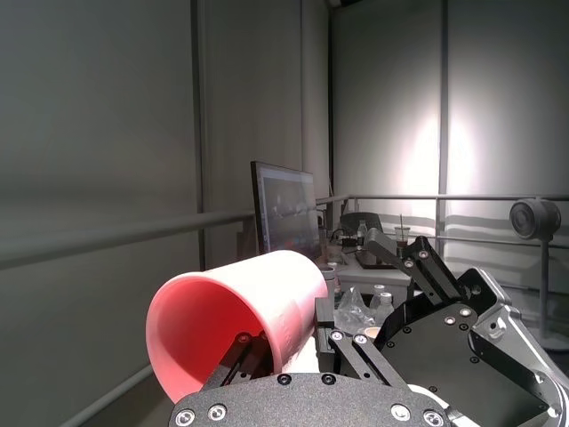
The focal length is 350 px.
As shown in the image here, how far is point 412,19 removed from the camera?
2715 mm

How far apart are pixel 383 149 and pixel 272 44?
1.435 m

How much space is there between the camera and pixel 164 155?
1130mm

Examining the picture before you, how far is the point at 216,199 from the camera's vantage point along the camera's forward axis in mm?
1428

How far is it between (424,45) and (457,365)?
301.9cm

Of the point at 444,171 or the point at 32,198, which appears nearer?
the point at 32,198

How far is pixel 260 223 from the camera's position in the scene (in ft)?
3.177

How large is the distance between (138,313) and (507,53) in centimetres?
281.4

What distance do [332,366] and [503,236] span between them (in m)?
2.930

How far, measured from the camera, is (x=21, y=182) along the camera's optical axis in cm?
72.3

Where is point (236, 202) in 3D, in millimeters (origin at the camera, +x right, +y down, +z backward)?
(-207, -48, -1581)

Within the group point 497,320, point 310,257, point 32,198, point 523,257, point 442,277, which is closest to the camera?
point 442,277

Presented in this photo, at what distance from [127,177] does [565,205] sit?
271.8 centimetres

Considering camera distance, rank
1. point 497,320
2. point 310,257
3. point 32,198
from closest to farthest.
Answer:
point 497,320 → point 32,198 → point 310,257

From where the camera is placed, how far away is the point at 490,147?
99.76 inches

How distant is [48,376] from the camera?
0.778m

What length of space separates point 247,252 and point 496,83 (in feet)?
7.466

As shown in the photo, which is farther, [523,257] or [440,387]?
[523,257]

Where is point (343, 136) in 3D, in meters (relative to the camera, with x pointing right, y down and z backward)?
(0.558, -0.687, -3.138)

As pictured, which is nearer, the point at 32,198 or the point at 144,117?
the point at 32,198

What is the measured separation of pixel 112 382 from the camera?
3.112ft

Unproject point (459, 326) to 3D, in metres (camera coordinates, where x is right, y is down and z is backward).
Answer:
(0.102, 0.065, -0.199)

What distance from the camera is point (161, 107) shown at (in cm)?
111.0
